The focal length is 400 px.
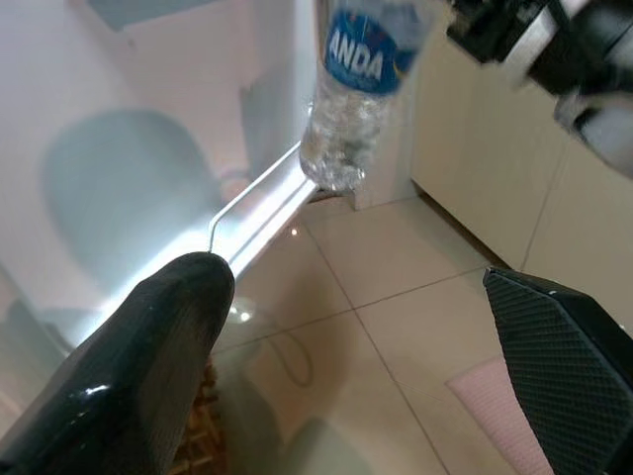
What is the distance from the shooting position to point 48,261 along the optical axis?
233mm

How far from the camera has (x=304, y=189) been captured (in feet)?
1.272

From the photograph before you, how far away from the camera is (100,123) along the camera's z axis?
0.243m

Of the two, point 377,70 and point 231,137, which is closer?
point 377,70

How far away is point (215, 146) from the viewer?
13.23 inches

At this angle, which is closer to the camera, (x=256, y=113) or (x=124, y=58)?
(x=124, y=58)

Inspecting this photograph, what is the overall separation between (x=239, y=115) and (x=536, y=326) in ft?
1.053

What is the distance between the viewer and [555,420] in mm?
74

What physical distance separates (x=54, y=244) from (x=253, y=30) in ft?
0.746

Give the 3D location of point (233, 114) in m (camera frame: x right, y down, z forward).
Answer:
(-0.075, -0.108, 0.345)

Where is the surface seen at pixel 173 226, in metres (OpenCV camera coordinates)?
(-0.116, -0.011, 0.316)

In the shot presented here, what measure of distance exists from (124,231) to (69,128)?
0.075 meters

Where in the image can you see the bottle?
[360,98]

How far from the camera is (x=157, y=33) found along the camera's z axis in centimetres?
26.1

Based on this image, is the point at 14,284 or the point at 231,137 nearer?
the point at 14,284

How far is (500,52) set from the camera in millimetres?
184

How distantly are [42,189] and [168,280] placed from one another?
0.196 m

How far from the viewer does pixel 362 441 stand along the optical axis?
34.17 inches
